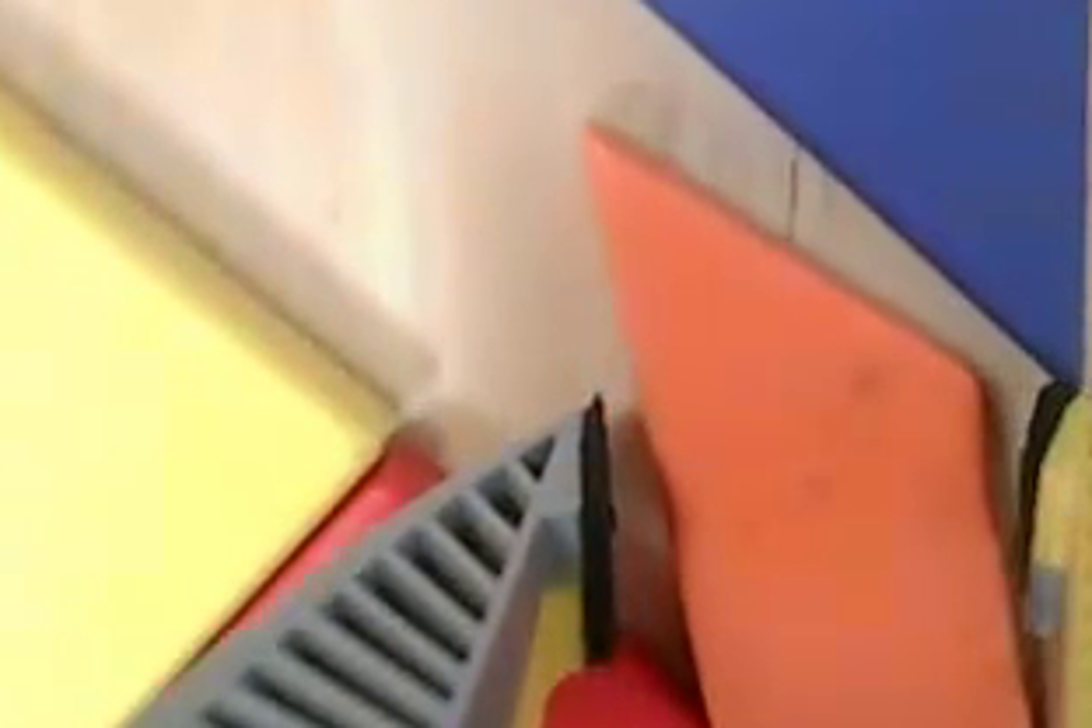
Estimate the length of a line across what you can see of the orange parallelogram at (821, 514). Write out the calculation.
Physical span ~ 2.8 cm
Edges: (668, 547), (1008, 476)
Span in the image = sqrt((1008 - 668)**2 + (547 - 476)**2) = 347 px
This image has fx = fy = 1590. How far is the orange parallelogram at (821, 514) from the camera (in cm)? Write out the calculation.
Depth = focal length * physical span / span in the image = 1590 * 2.8 / 347 = 12.8 cm
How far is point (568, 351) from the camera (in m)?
0.13
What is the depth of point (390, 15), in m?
0.12
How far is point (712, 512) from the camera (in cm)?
12.9
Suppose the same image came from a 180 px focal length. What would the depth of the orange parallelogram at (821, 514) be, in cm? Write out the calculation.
Depth = focal length * physical span / span in the image = 180 * 2.8 / 347 = 1.5 cm
